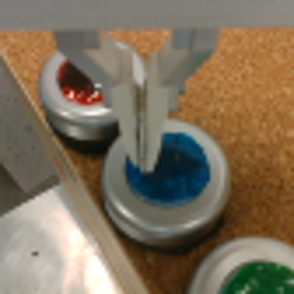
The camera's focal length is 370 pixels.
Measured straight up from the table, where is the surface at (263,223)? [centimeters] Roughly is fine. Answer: 0 cm
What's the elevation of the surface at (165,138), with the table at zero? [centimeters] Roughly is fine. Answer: 4 cm
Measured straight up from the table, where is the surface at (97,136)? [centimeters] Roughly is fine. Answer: 2 cm
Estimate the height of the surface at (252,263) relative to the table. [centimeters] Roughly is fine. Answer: 4 cm
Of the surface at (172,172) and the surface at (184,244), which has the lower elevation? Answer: the surface at (184,244)
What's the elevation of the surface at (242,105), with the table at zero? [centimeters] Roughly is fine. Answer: 0 cm
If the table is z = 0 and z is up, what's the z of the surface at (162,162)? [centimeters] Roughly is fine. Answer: 5 cm
